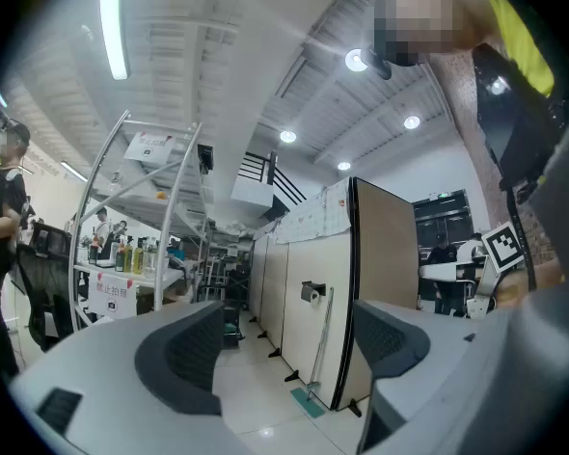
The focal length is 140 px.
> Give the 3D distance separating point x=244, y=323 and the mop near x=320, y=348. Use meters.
Approx. 1.949 meters.
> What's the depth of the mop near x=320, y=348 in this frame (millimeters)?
Approx. 882 millimeters.
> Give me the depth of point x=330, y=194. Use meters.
Approx. 1.150 meters.
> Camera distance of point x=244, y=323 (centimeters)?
Approx. 232.9 centimeters.
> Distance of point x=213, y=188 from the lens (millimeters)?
Approx. 2949 millimeters.
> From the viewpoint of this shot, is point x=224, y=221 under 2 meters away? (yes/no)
No.
